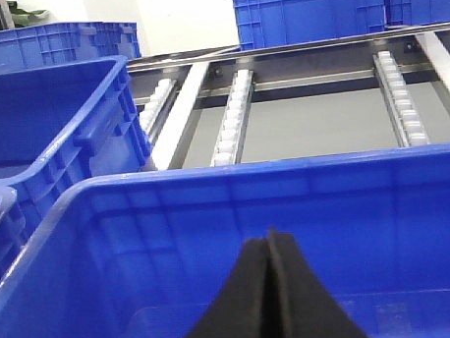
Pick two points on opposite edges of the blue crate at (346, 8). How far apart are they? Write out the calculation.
Real span: about 42.2 cm
Edges: (237, 24), (383, 2)
Span in pixels = sqrt((383 - 237)^2 + (24 - 2)^2) = 148 px
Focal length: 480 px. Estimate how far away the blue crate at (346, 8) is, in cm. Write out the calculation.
Depth = focal length * real span / span in pixels = 480 * 42.2 / 148 = 136.9 cm
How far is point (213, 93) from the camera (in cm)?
105.1
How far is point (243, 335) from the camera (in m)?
0.07
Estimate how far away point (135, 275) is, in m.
0.48
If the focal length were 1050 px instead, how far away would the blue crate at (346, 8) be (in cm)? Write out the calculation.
Depth = focal length * real span / span in pixels = 1050 * 42.2 / 148 = 299.4 cm
